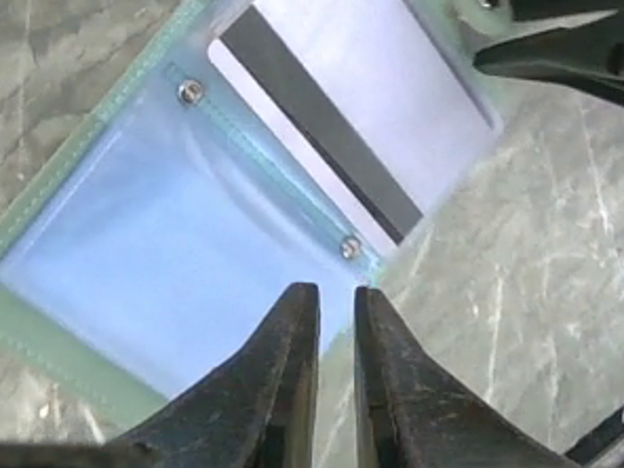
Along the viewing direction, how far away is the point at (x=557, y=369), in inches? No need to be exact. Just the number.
13

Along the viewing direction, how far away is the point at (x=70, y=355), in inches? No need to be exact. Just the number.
9

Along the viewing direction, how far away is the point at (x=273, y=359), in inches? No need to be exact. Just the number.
4

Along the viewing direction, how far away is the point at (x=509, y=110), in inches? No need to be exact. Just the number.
11

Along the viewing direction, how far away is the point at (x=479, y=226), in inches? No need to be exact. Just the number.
11

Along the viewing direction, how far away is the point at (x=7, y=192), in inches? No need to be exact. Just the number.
8

